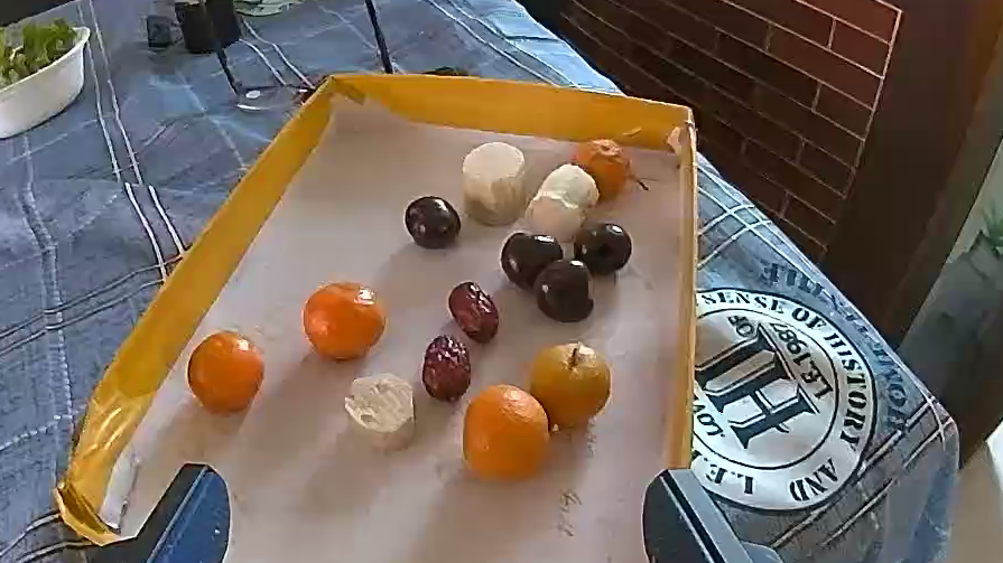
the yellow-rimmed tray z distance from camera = 252 millimetres.
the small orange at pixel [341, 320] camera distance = 303 millimetres.
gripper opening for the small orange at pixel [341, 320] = 36 millimetres.
